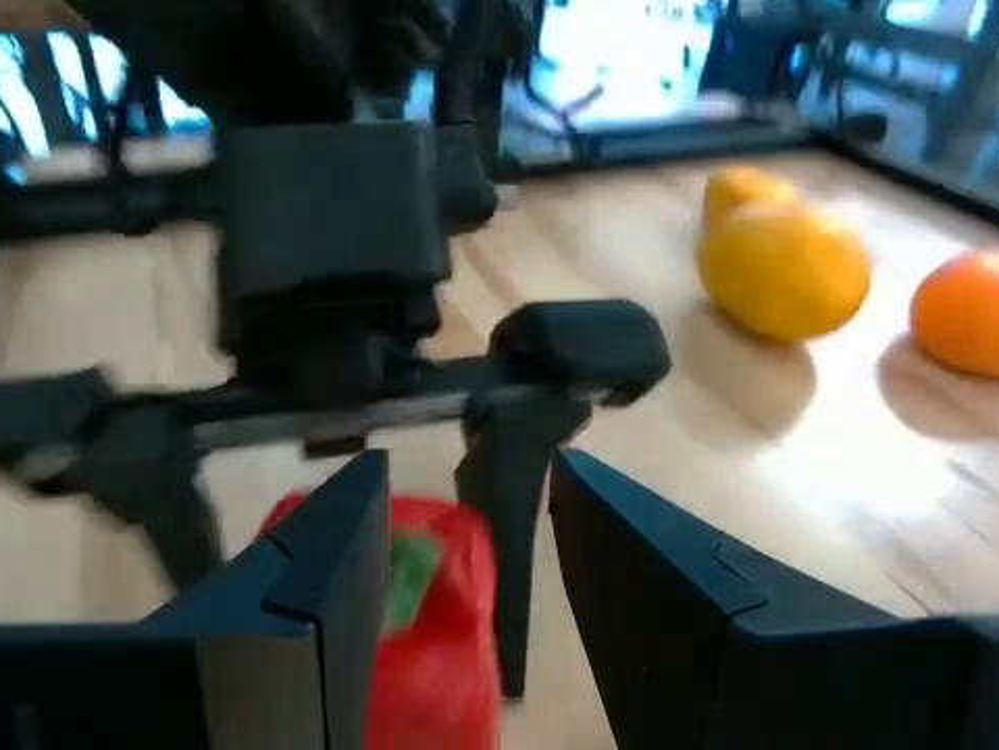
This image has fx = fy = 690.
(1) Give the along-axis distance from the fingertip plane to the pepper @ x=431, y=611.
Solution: Approx. 0.8 in
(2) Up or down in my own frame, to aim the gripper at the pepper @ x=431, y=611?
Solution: Down
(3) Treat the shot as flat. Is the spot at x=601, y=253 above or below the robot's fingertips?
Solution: Above
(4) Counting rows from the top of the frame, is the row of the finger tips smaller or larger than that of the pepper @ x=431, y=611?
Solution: Smaller
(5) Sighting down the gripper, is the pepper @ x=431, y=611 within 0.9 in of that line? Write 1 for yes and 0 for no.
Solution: 0
